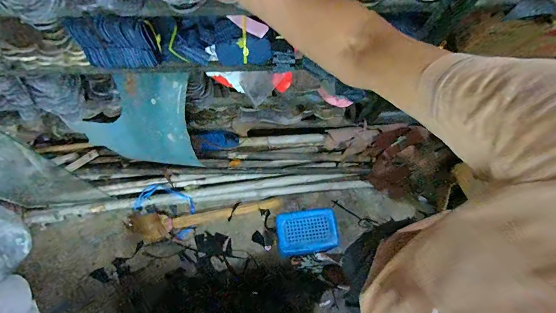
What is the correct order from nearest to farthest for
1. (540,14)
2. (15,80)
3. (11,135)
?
(540,14)
(15,80)
(11,135)

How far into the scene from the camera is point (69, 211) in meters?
1.347

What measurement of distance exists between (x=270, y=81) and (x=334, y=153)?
0.481m

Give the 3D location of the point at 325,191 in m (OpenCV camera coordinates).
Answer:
(0.227, 0.168, 1.470)

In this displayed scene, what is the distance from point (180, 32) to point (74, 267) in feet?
4.012

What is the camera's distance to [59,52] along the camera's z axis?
2.669ft

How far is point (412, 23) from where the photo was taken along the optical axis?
2.467ft

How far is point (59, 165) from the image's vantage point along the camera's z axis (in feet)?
4.344

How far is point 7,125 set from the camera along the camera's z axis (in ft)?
3.771

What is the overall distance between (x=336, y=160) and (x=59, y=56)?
3.536ft

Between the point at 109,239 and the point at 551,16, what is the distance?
168.0 cm

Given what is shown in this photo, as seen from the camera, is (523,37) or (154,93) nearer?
(523,37)

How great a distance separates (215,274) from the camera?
1375mm

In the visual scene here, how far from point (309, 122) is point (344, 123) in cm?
15.1

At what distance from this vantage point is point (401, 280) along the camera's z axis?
0.398 meters

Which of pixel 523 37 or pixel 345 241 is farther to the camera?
pixel 345 241

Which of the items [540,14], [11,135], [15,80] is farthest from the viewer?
[11,135]

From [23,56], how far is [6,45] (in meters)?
0.043

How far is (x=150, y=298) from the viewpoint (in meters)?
1.313

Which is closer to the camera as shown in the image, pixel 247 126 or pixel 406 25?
pixel 406 25

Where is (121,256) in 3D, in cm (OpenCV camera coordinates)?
(-68.9, 43.7, 133.8)

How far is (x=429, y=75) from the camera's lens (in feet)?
0.843

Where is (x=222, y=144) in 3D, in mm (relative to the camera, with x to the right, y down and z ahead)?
(-251, -52, 1364)
